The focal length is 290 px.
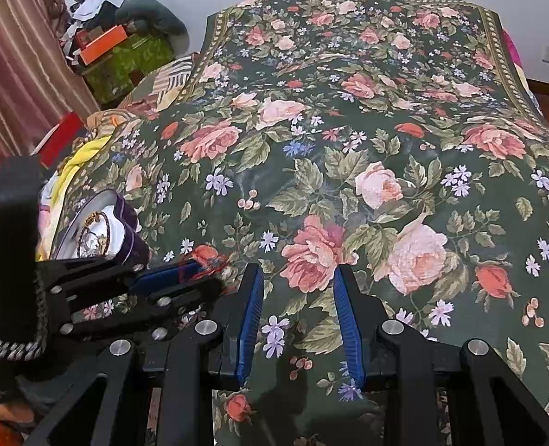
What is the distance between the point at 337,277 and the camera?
11.6 centimetres

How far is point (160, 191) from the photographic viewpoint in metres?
0.28

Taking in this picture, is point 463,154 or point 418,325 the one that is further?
point 463,154

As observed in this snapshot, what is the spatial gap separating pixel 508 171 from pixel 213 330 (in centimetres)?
19.4

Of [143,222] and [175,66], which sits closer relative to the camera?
[143,222]

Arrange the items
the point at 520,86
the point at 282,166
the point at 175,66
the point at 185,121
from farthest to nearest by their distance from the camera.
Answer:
the point at 175,66 → the point at 520,86 → the point at 185,121 → the point at 282,166

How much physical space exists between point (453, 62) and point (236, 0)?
4.338 feet

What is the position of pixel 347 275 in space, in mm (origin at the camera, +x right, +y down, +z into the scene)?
(29, 21, 112)

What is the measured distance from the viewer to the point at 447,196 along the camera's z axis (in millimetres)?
151

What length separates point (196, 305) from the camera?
175 millimetres

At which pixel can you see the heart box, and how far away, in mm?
(132,229), 230 mm

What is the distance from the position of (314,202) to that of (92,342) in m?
0.17

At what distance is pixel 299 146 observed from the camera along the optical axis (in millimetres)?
231

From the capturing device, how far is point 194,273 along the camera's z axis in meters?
0.21

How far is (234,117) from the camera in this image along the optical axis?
289 mm

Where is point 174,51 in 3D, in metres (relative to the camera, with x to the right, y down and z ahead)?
(-0.697, -1.127, 1.588)

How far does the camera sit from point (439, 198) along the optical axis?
15.4cm

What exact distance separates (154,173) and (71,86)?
1762mm
